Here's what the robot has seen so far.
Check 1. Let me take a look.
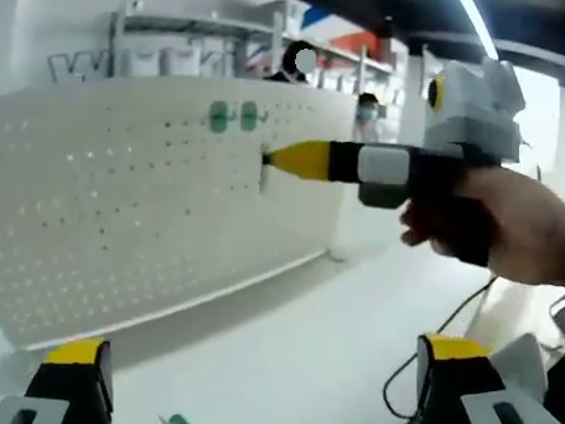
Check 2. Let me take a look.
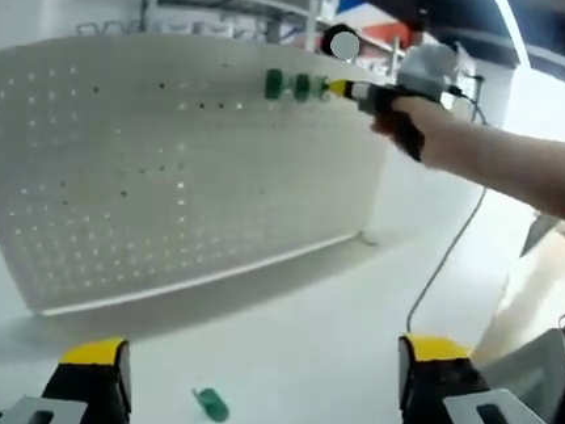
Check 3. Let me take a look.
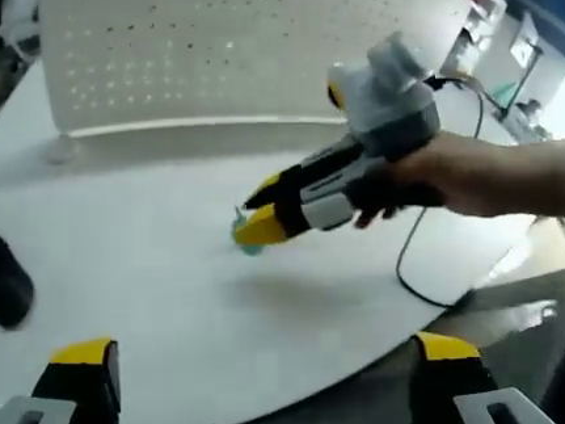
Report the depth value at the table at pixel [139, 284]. about 22.7 centimeters
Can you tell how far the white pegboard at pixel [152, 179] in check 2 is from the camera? about 31.8 centimeters
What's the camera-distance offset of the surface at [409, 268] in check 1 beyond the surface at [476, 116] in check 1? about 49.3 centimeters
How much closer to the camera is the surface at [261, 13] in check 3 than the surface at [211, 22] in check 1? 173.0 centimeters
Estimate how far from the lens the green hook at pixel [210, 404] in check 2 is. about 25.0 centimeters
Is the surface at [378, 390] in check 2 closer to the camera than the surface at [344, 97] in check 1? yes
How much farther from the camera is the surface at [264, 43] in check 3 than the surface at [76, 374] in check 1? 27.1 centimeters
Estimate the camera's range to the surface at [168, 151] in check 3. about 34.2 centimeters
